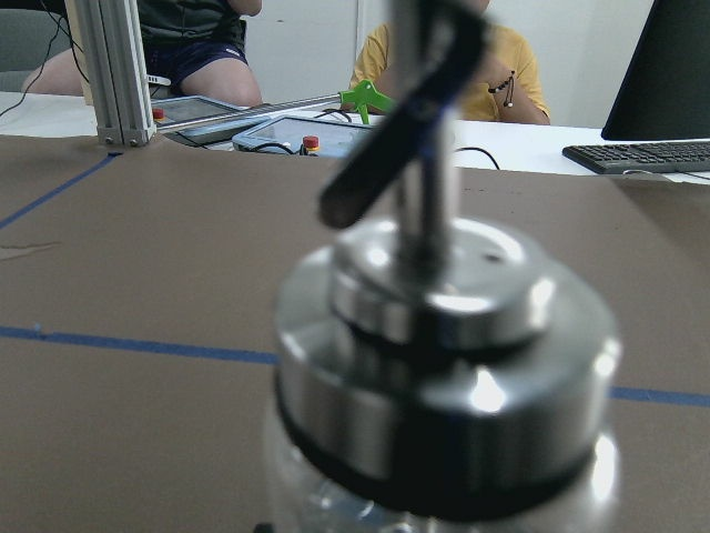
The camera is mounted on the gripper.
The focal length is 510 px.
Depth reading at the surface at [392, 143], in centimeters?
14.0 cm

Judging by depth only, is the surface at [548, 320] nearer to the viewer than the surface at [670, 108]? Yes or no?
yes

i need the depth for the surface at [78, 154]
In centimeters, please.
63.9 cm

